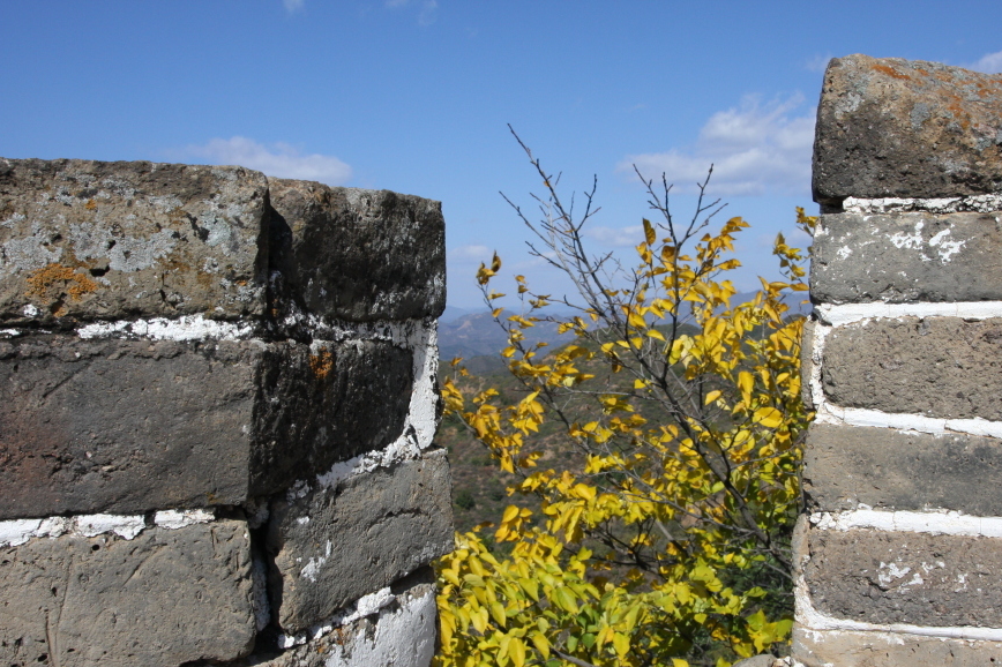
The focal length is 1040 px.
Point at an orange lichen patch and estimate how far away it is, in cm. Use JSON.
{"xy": [59, 284], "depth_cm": 107.4}
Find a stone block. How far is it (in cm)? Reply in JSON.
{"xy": [944, 257], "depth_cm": 138.1}
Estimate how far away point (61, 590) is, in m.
1.095
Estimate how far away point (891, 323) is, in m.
1.401
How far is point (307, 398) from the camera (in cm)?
116.7
